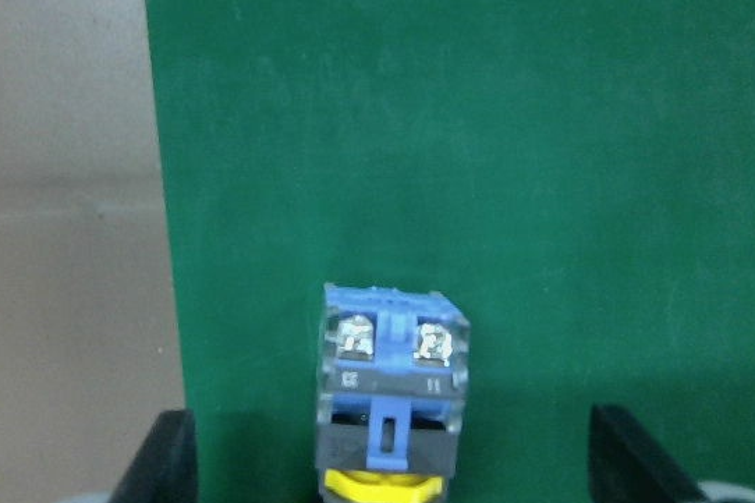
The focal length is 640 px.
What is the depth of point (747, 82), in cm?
15.3
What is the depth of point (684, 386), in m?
0.158
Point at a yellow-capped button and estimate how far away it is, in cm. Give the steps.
Position in the image: (393, 392)
Opposite edges: (316, 400), (465, 408)
Span in the image = sqrt((465 - 316)^2 + (408 - 400)^2) = 149 px
True span: about 3.2 cm
Depth = focal length * true span / span in the image = 640 * 3.2 / 149 = 13.7 cm
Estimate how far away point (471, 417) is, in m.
0.159
